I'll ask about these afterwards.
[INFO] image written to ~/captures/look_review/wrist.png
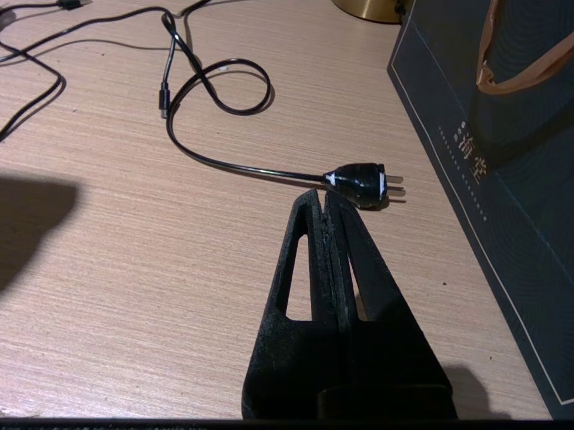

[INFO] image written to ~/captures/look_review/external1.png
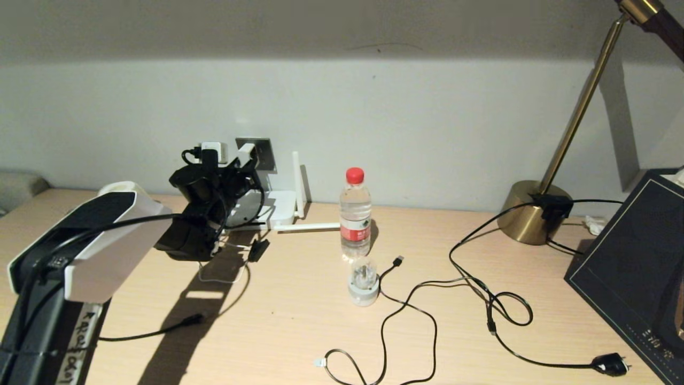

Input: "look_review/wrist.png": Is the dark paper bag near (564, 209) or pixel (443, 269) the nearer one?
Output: The dark paper bag near (564, 209).
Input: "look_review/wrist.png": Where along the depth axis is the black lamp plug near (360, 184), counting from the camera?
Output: About 9.8 inches.
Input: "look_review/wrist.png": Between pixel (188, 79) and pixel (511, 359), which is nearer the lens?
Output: Pixel (511, 359).
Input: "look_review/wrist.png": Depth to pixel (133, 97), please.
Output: About 12.5 inches.
